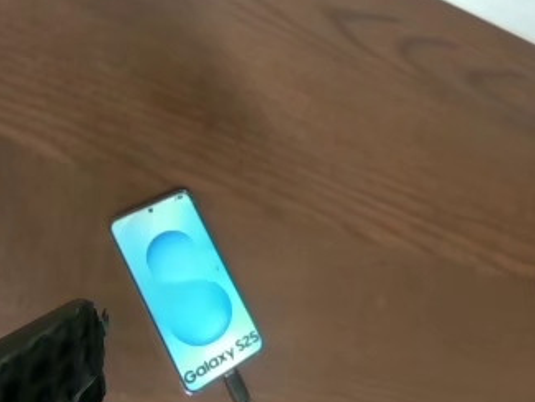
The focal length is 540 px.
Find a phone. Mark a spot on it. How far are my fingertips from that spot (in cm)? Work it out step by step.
Where the fingertips would meet: at (336, 333), depth ≈ 9.5 cm
Phone: at (200, 315), depth ≈ 41.9 cm
Forward = object depth - fingertip depth = 41.9 - 9.5 = 32.4 cm
Right of the fingertips ≈ -11.0 cm
Down from the fingertips ≈ 10.1 cm
Distance = √(forward² + right² + down²) = √(32.4² + (-11.0)² + 10.1²) = 35.7 cm
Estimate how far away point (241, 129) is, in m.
0.504
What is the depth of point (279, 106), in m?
0.534
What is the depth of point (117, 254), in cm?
41.4
